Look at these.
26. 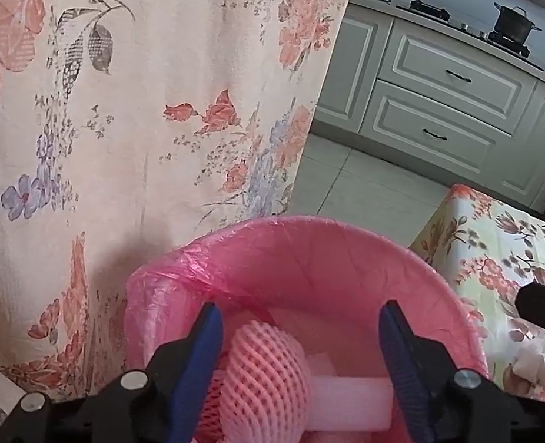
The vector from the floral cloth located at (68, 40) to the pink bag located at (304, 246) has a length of 24.8 centimeters.
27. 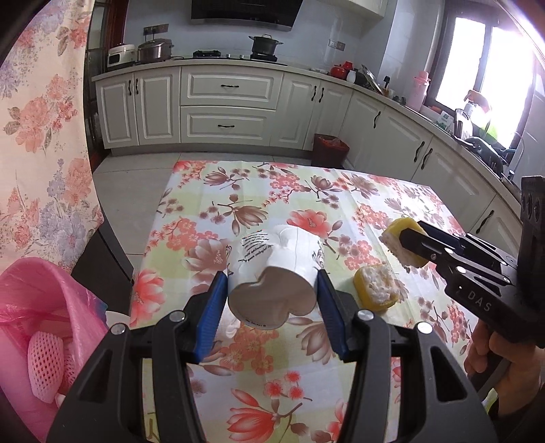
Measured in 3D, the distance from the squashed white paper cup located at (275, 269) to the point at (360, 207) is 35.9 centimeters.
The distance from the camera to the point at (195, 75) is 114.4 centimeters.
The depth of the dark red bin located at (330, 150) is 150.3 centimeters.
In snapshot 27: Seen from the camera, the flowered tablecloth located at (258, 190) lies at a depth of 38.7 centimeters.
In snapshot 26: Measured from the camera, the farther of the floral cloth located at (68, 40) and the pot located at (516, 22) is the pot.
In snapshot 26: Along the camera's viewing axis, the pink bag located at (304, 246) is 32.3 centimeters out.
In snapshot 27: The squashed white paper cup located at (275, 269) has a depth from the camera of 10.5 centimeters.
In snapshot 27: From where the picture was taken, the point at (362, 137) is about 134.1 centimeters away.
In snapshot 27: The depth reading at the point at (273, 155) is 174.9 centimeters.
